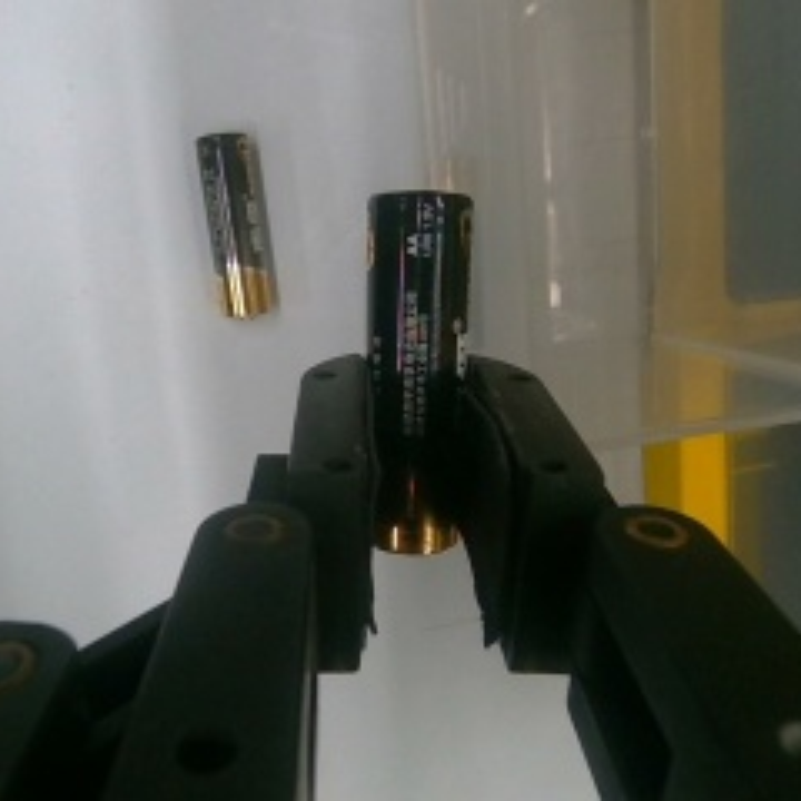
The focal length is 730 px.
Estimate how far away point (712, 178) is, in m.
0.204
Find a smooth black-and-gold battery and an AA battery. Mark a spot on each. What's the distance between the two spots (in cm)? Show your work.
Smooth black-and-gold battery: pixel (225, 151), depth ≈ 19.1 cm
AA battery: pixel (418, 221), depth ≈ 10.4 cm
Offset across the image ≈ 5.9 cm
Depth offset = 19.1 − 10.4 = 8.7 cm
Distance = √(offset across the image² + depth offset²) = √(5.9² + 8.7²) = 10.5 cm
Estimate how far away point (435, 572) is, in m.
0.242
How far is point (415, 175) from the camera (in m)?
0.213
